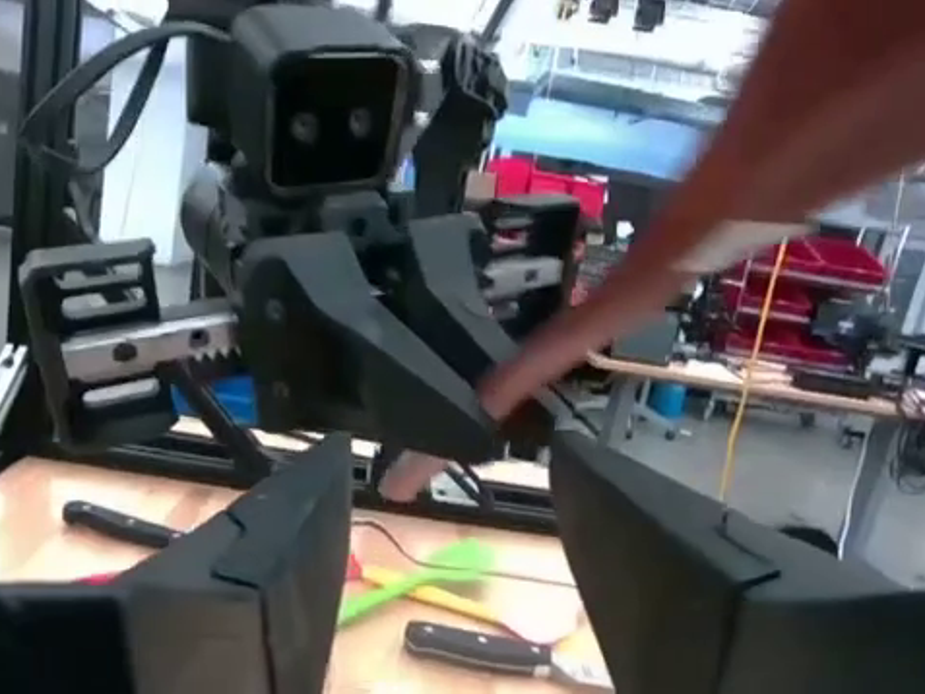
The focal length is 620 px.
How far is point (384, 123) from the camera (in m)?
0.198
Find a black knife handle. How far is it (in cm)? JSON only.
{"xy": [495, 654], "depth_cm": 41.7}
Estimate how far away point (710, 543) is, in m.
0.064
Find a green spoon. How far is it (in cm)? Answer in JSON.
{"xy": [466, 557], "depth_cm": 55.1}
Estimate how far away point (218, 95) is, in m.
0.217
